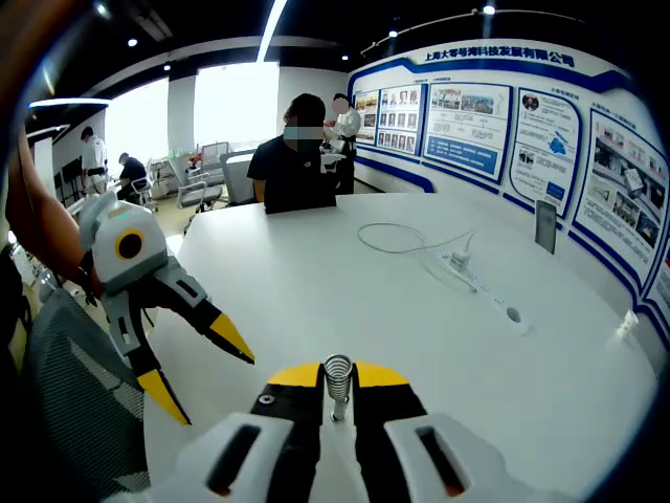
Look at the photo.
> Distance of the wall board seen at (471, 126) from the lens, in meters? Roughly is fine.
Estimated at 1.73 meters.
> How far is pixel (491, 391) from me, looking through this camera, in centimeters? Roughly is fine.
It's about 20 centimeters away.
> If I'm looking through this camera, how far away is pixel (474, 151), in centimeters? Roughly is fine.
Roughly 182 centimeters.
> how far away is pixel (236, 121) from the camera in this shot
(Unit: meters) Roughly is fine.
Roughly 3.26 meters from the viewpoint.
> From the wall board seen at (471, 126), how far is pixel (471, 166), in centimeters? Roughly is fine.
Around 46 centimeters, point to point.
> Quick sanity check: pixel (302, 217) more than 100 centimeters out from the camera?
No.
